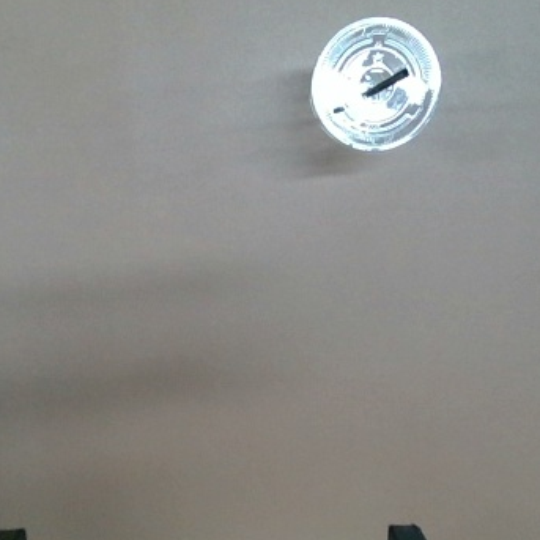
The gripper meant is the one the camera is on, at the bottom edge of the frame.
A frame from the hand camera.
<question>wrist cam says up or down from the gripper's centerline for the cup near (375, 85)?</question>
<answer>Up</answer>
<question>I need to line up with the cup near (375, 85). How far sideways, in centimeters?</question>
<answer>10.9 centimeters right</answer>
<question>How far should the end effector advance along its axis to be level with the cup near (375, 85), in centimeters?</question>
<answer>Approx. 32.0 centimeters</answer>
